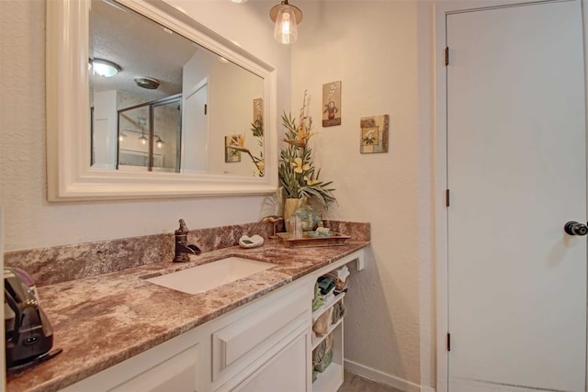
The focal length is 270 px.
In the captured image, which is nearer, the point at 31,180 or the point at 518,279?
the point at 31,180

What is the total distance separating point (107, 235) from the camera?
3.31 feet

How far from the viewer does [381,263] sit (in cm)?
170

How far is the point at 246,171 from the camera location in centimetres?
165

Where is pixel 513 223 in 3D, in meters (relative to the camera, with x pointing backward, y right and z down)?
(-1.46, 1.18, 0.15)

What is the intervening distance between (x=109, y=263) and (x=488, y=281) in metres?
1.84

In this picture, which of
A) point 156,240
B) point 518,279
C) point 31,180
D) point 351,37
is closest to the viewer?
point 31,180

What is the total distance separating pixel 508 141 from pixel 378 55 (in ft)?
2.97

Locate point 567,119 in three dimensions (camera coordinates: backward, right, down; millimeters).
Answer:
(-1393, 1411, -394)

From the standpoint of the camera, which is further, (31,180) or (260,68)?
(260,68)

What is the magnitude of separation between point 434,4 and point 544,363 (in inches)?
81.3

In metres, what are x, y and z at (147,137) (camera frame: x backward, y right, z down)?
(-1.14, -0.62, -0.25)

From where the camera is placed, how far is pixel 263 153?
5.78ft

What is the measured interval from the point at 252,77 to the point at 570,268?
2035 mm

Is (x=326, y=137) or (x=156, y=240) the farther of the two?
(x=326, y=137)

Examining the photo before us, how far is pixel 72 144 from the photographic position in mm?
900

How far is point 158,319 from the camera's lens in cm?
64

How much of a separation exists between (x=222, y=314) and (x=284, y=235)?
38.1 inches

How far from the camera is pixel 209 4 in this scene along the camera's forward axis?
54.1 inches

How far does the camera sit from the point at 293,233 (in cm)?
164

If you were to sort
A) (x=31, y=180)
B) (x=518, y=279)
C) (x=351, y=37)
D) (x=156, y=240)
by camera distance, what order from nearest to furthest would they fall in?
(x=31, y=180)
(x=156, y=240)
(x=518, y=279)
(x=351, y=37)

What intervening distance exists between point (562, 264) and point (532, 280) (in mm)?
159

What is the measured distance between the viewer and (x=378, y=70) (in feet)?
5.62
